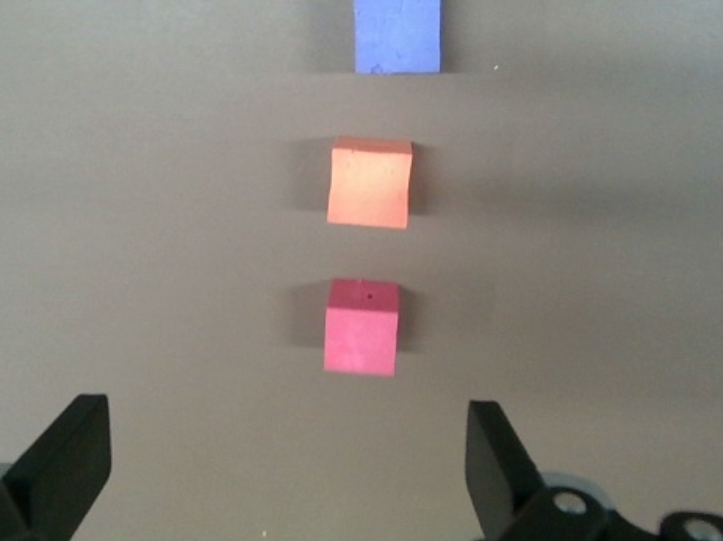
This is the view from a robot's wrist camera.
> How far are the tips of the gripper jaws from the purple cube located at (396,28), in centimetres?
around 33.4 cm
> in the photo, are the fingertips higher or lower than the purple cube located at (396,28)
lower
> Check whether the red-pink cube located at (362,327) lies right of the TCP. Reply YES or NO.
YES
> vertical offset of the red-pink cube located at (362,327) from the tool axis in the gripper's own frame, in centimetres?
6.9 cm down
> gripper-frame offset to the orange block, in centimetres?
4.4 cm right, 5.2 cm up, 31.1 cm forward
